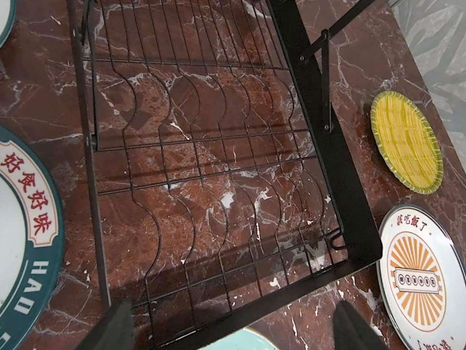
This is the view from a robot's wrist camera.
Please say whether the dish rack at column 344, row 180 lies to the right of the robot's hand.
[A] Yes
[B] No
[A]
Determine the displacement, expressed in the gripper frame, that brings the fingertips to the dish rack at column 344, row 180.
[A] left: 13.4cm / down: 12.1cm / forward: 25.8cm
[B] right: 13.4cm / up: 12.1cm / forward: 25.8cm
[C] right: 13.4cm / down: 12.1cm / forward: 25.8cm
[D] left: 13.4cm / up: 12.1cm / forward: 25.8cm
[C]
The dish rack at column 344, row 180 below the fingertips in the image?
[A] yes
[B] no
[B]
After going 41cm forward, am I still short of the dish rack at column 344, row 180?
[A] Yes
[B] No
[B]
